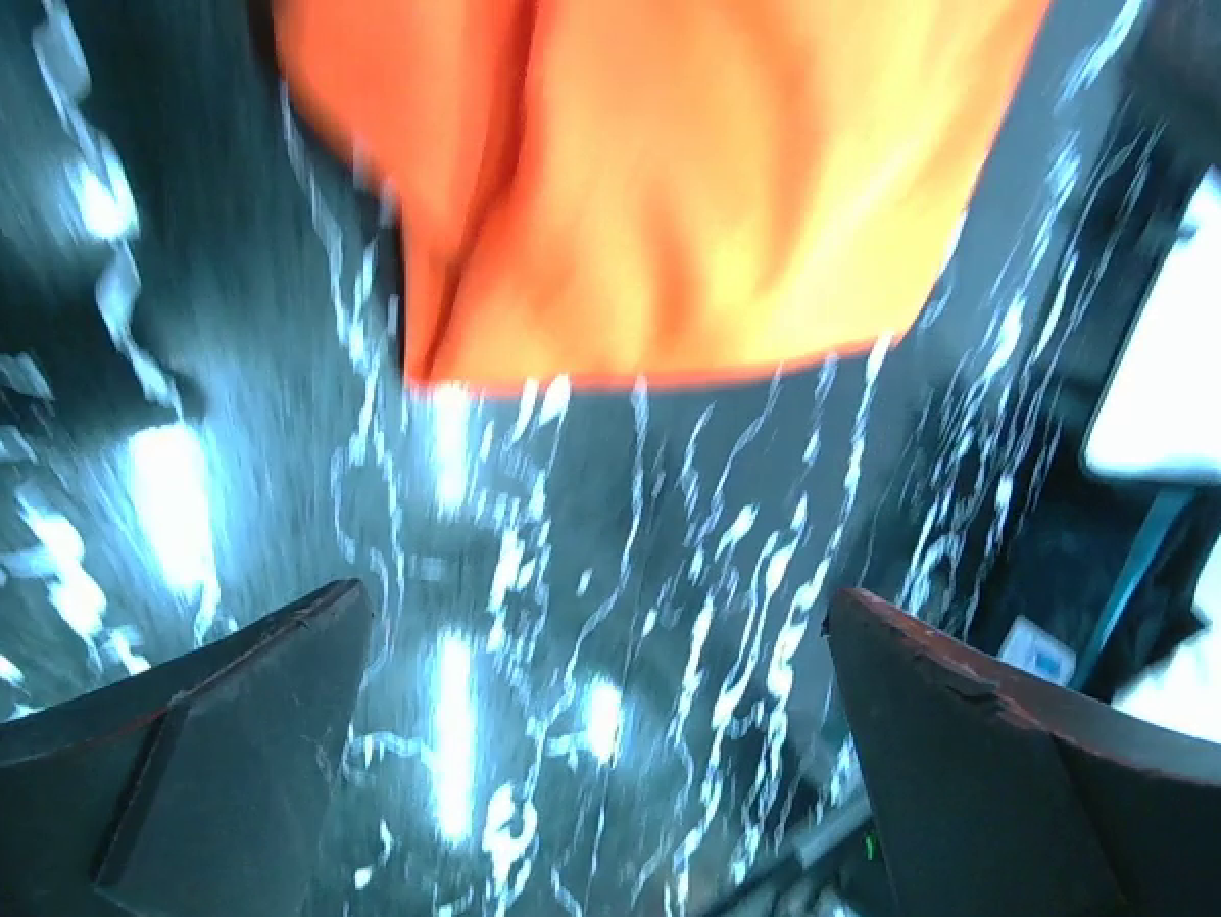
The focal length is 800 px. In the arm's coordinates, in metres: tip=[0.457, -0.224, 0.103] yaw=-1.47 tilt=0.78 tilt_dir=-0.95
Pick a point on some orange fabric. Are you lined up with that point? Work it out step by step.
Orange fabric: pixel (678, 192)
Where the gripper would land if it went straight down: (392, 448)
Offset right in the picture: about 0.051 m
Offset up in the picture: about 0.064 m
Picture right, in the arm's axes = (cos(yaw), sin(yaw)) = (cos(-1.47), sin(-1.47)) = (0.101, -0.995)
Picture up, in the arm's axes = (-sin(yaw), cos(yaw)) = (0.995, 0.101)
Move = offset right * picture right + offset up * picture up = 0.051 * (0.101, -0.995) + 0.064 * (0.995, 0.101) = (0.069, -0.044) m
Target = tip + move = (0.457, -0.224) + (0.069, -0.044) = (0.526, -0.268) m
Distance to move = sqrt(0.069^2 + (-0.044)^2) = 0.082 m
Lined up (within 0.02 m)? 0.082 >= 0.02, so no
